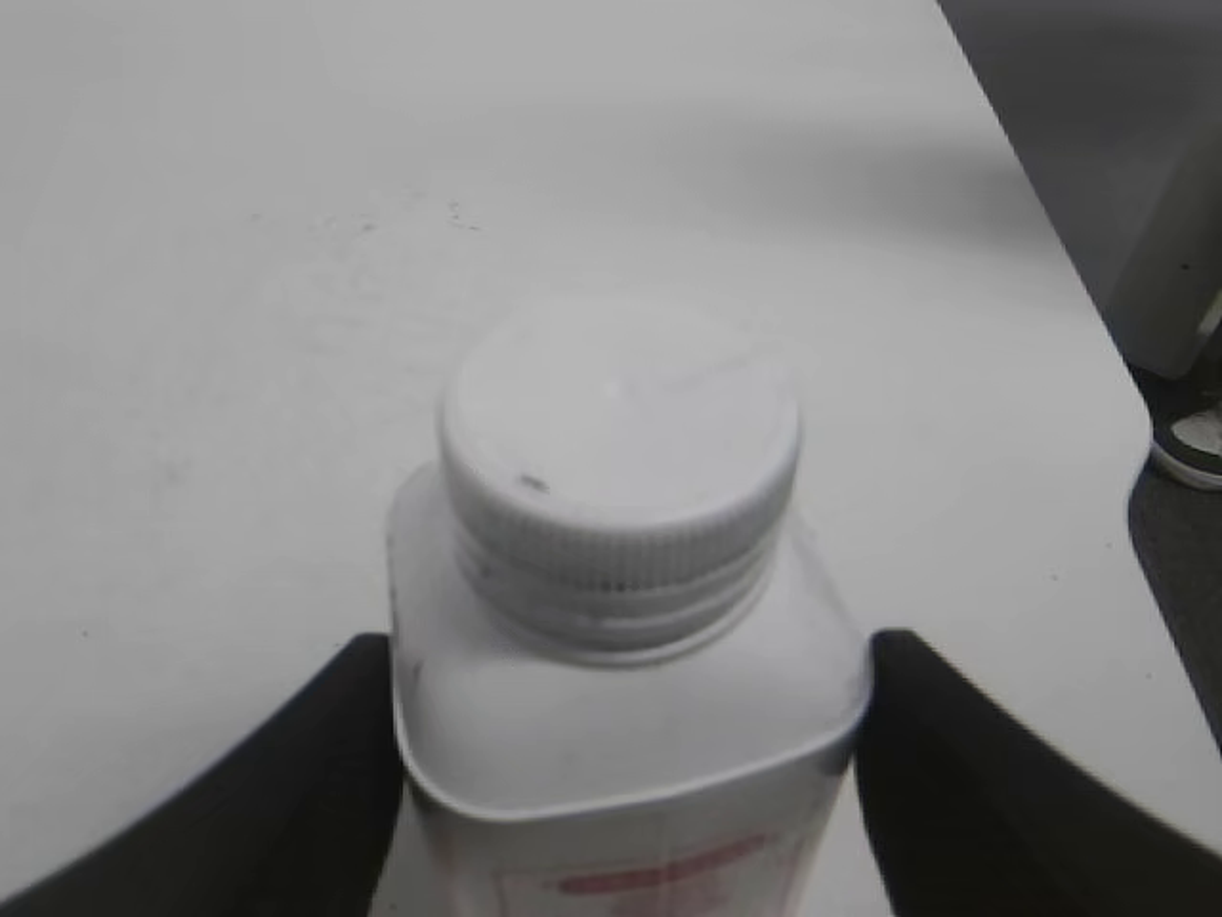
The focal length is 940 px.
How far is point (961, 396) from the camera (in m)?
0.28
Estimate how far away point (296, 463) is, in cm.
25.9
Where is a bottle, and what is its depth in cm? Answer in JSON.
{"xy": [634, 663], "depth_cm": 9.8}
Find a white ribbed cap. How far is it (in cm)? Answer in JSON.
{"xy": [621, 438], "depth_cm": 9.6}
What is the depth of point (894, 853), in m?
0.11
